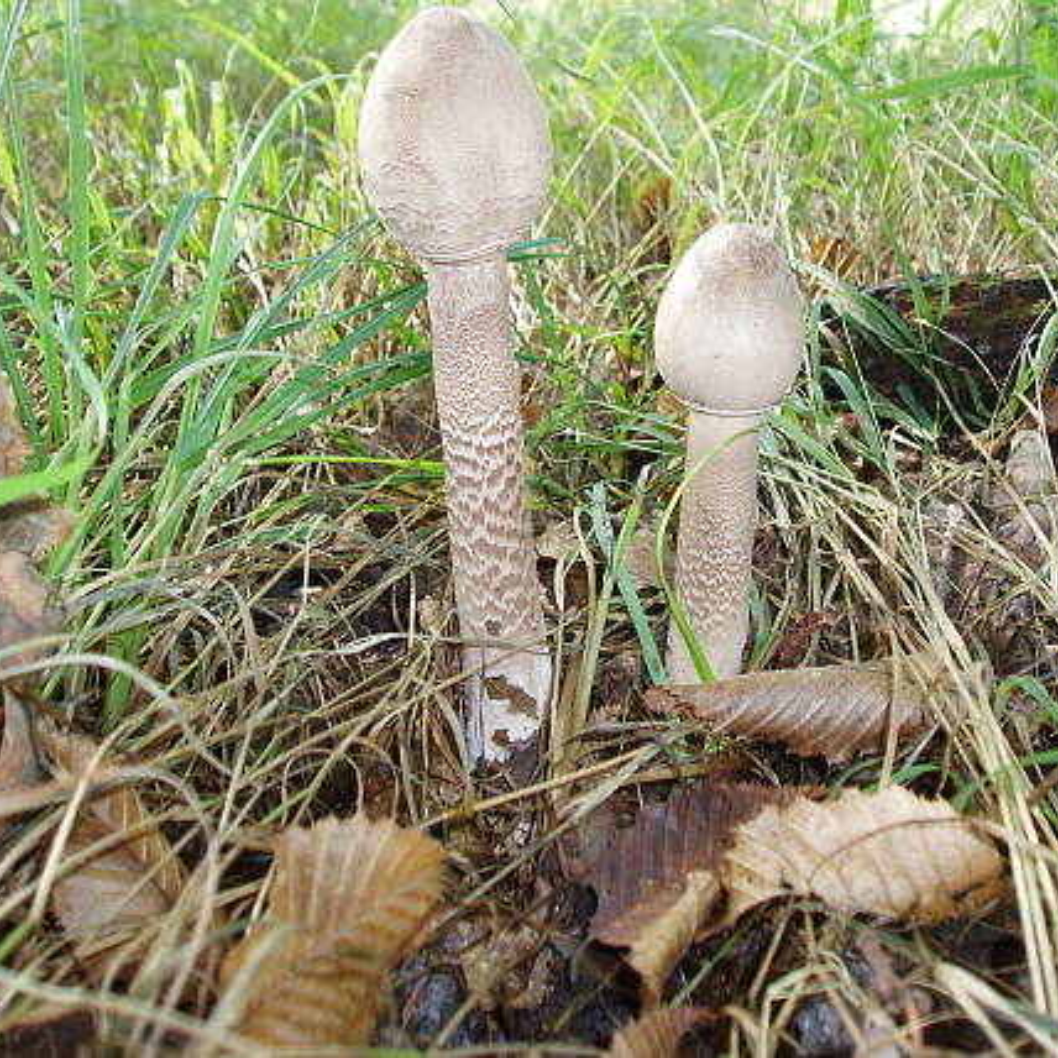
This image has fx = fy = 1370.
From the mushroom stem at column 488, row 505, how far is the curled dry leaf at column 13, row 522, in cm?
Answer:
Best guess: 11.6cm.
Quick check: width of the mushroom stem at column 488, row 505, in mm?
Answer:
Around 21mm, I'd say.
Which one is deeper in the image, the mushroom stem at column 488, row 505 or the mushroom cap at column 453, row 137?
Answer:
The mushroom stem is further.
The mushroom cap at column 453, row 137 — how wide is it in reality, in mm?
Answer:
About 43mm.
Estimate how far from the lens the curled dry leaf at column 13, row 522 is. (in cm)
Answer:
The camera is 32.5cm from the curled dry leaf at column 13, row 522.
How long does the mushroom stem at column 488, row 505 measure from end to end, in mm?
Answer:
It measures roughly 130mm.
